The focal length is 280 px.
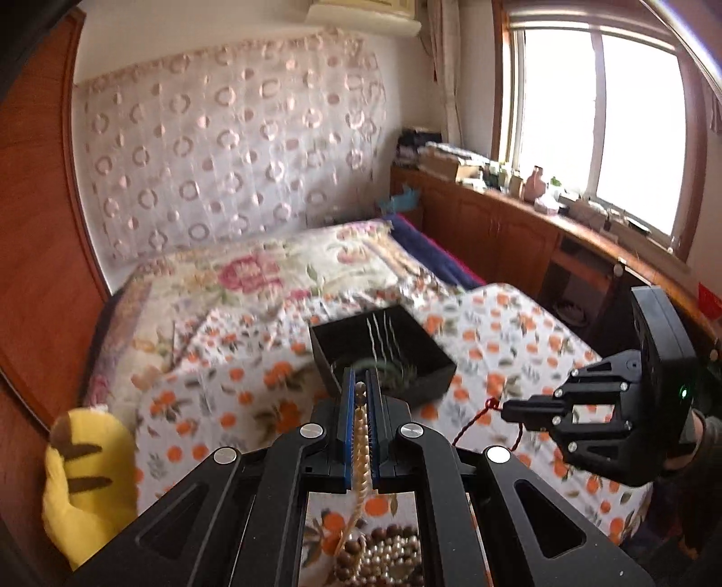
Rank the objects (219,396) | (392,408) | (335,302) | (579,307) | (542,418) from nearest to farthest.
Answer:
(392,408) < (542,418) < (219,396) < (335,302) < (579,307)

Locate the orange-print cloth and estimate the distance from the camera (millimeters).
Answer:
(510, 325), 423 millimeters

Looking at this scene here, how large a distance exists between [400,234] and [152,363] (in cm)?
123.3

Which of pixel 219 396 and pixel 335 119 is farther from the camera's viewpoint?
pixel 335 119

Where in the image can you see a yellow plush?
[86, 478]

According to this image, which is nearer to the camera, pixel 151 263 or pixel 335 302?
pixel 335 302

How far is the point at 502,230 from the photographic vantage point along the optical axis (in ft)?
4.566

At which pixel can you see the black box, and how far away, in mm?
(383, 356), 342 mm

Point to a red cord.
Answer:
(473, 422)

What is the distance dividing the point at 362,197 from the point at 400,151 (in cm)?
51.5

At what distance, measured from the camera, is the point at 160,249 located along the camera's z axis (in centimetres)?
164.3

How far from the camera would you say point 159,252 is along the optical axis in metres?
1.646

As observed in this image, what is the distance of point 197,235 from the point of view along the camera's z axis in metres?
1.747

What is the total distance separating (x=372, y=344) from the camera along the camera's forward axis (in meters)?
0.367

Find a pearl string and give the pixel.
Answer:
(360, 444)

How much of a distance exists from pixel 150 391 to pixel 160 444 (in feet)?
0.307

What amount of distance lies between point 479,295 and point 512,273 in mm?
1143

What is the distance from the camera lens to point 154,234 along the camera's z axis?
5.111 feet

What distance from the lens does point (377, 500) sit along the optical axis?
0.215m

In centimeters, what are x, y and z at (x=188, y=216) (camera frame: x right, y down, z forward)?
(-123.2, -65.2, 163.8)

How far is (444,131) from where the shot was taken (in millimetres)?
1823

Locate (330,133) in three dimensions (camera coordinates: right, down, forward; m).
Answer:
(-0.221, -1.292, 1.767)
